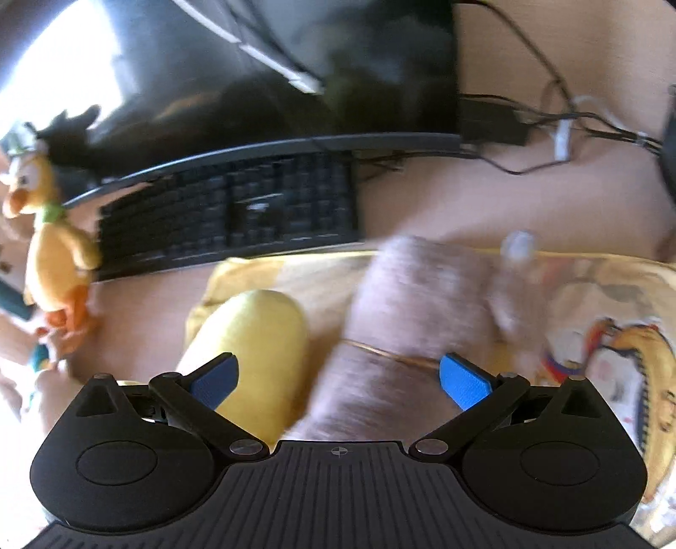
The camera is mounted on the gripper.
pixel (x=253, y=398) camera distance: 8.1 in
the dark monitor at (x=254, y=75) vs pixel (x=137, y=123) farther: pixel (x=137, y=123)
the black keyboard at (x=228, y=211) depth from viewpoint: 13.3 in
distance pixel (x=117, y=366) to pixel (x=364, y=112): 16.1 in
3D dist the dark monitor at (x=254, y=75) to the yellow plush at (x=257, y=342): 8.5 in
